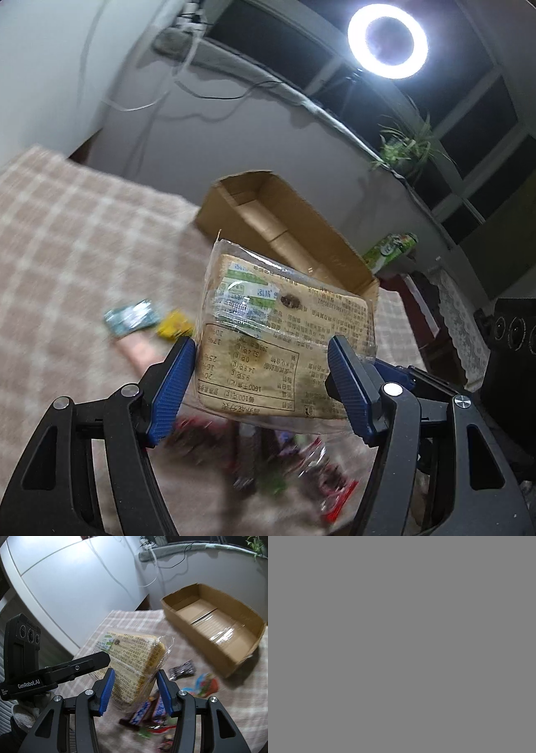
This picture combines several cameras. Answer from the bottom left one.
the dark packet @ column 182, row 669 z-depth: 200 millimeters
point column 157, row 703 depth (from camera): 166 millimeters
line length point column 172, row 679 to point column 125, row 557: 684 millimeters
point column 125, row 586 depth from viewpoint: 573 millimeters
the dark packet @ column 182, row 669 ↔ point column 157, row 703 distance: 85 millimeters
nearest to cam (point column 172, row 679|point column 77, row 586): Point column 172, row 679
